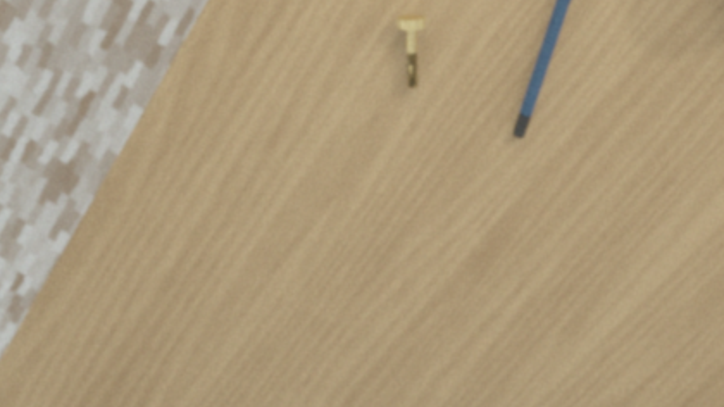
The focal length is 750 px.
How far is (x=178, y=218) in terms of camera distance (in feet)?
1.48

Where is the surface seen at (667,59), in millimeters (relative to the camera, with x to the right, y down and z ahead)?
(164, -77, 393)

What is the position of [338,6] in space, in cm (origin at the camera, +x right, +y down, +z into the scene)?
(-1.2, -10.3, 39.2)

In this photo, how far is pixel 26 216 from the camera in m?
1.54

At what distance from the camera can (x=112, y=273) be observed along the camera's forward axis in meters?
0.47

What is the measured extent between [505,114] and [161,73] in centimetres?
109.4

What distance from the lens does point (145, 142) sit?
0.43 meters

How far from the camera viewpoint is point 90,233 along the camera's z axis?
1.511 ft

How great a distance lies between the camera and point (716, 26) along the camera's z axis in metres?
0.38

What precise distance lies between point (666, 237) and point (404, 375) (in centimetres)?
18.8

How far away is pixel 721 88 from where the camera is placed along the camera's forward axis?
1.305ft

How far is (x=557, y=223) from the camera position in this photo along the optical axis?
0.44 metres

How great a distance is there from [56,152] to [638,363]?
1269 mm

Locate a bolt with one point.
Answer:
[411,28]

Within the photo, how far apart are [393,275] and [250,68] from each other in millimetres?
150

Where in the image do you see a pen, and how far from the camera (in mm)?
(559, 11), 378 mm
